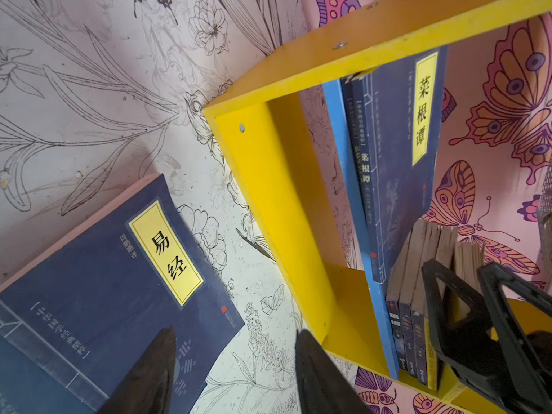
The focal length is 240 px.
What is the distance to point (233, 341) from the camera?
1.022 ft

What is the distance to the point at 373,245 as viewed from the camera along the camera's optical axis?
271 mm

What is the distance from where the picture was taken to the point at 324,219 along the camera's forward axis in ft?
1.72

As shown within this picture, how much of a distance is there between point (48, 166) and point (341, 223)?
0.59 meters

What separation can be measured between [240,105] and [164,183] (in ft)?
0.34

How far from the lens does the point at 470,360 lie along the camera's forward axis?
0.825 feet

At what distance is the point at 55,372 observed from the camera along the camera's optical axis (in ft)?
0.41

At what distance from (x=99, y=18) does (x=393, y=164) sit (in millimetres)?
273

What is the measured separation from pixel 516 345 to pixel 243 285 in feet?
0.80

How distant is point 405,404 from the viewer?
766mm

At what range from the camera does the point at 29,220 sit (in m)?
0.14

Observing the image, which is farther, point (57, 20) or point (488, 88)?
point (488, 88)

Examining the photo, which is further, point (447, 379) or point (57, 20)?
point (447, 379)

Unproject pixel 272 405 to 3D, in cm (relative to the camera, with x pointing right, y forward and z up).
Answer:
(-0.9, 39.7, -29.8)

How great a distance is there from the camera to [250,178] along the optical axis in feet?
1.03

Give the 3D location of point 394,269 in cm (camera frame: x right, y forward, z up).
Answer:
(16.2, 37.8, -8.2)

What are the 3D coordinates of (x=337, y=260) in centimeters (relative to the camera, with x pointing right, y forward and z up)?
(13.4, 59.1, -11.4)

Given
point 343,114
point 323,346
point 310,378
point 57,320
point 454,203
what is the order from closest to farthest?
1. point 310,378
2. point 57,320
3. point 343,114
4. point 323,346
5. point 454,203

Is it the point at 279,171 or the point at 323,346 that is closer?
the point at 279,171

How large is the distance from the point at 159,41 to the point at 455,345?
0.40m

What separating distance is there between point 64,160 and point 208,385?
0.881 feet

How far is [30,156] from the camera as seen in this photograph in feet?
0.44

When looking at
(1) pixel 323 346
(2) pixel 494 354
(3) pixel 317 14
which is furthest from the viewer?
(1) pixel 323 346
